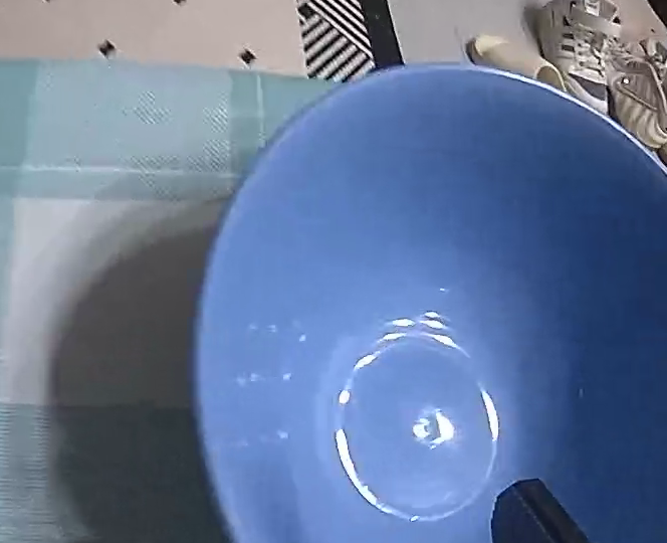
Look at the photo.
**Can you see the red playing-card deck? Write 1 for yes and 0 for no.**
0

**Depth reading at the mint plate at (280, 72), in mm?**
There isn't a mint plate in this view.

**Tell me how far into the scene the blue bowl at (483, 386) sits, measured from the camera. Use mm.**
Measured from the camera, the blue bowl at (483, 386) is 201mm away.

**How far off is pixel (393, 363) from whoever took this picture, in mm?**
The distance from the camera to pixel (393, 363) is 190mm.

